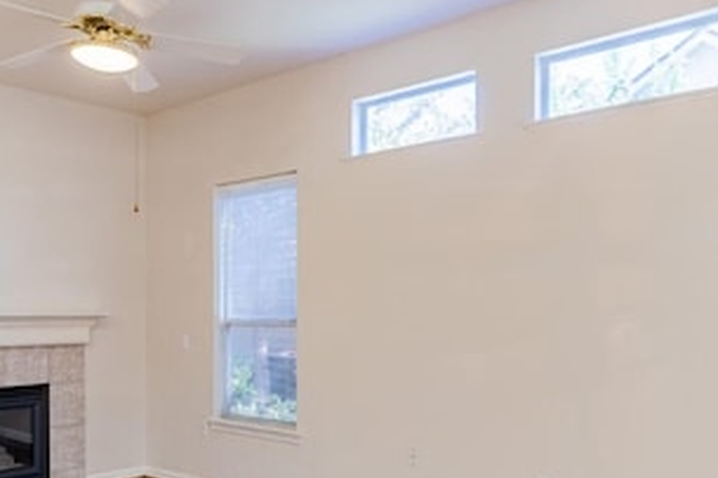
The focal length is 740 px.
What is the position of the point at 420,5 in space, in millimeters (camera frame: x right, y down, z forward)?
(326, -1248, 4217)

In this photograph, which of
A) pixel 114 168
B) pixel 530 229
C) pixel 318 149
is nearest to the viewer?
pixel 530 229

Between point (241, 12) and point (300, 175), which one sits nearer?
point (241, 12)

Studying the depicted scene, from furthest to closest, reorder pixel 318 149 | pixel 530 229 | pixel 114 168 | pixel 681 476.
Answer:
pixel 114 168, pixel 318 149, pixel 530 229, pixel 681 476

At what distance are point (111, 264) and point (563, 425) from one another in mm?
3958

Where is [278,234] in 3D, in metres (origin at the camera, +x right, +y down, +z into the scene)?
(-0.59, -0.02, 5.43)

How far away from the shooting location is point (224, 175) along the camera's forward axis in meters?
5.71

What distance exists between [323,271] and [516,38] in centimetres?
188

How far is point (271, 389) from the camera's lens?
5358mm

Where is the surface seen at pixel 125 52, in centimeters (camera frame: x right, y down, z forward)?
(-108, -85, 350)

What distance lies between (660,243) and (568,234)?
0.46m

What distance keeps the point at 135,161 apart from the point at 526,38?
357 centimetres

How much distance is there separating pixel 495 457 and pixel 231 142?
10.1 feet

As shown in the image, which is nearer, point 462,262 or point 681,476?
point 681,476

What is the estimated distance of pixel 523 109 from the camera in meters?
4.12

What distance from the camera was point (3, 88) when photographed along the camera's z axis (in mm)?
5544

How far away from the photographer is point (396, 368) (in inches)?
178

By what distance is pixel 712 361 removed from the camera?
3361 mm

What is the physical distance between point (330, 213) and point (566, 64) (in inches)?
68.4

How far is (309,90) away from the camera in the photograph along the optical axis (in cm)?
520

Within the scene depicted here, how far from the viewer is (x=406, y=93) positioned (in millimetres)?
4757

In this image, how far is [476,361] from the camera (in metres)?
4.15
